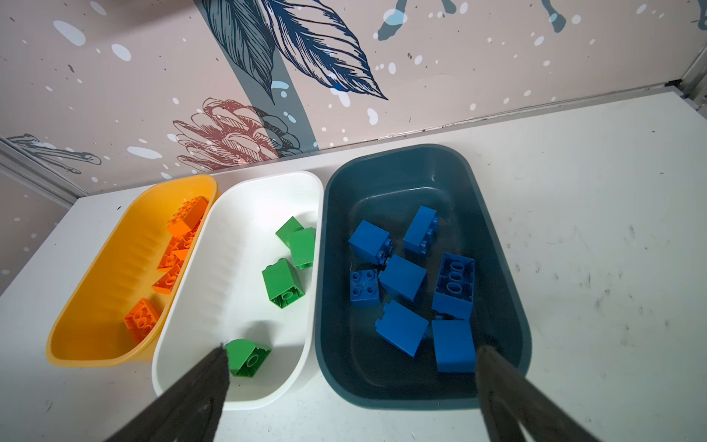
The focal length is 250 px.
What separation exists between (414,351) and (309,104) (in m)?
0.376

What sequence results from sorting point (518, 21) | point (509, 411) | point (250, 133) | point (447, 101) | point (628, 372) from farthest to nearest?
point (250, 133), point (447, 101), point (518, 21), point (628, 372), point (509, 411)

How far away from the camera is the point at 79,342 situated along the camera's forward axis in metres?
0.303

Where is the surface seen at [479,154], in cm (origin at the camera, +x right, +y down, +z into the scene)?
(18.1, -8.4, 35.3)

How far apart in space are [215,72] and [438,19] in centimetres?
33.7

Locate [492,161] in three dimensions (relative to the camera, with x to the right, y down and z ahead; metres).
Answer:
(0.192, -0.072, 0.342)

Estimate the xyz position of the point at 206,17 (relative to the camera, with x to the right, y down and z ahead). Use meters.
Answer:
(-0.198, -0.253, 0.336)

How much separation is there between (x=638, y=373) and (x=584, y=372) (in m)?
0.037

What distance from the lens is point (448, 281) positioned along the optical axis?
0.780 feet

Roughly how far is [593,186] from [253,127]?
50.9 cm

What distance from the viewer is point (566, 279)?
0.244 meters

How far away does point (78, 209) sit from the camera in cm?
55.0

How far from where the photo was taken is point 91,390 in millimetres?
308

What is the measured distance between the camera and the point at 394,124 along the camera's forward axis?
1.427 ft

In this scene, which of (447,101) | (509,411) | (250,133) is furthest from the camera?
(250,133)

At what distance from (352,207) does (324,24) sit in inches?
9.29

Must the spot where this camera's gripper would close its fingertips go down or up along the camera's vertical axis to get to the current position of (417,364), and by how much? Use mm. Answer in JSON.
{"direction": "down", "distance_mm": 80}

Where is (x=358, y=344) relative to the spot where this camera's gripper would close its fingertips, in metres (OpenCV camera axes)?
(0.008, 0.072, 0.161)

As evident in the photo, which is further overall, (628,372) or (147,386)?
(147,386)

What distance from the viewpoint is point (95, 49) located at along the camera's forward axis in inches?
14.62

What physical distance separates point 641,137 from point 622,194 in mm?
93

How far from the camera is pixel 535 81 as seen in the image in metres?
0.373

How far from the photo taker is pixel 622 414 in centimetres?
18.8

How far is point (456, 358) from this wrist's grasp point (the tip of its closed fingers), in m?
0.150

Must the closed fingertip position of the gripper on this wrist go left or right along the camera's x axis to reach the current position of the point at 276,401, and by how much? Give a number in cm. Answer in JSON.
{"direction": "left", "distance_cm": 7.6}

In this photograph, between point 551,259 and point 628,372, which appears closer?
point 628,372
